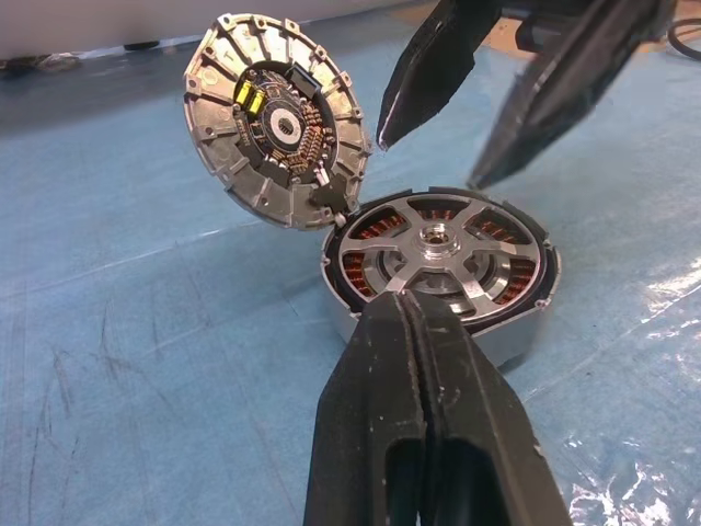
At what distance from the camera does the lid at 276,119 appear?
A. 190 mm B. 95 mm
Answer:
A
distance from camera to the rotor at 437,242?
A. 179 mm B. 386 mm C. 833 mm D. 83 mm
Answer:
A
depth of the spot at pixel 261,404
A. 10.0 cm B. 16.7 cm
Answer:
B
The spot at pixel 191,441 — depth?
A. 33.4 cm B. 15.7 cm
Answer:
B
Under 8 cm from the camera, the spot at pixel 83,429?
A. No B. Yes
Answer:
A
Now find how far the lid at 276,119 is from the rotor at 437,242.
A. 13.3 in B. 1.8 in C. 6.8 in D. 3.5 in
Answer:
D
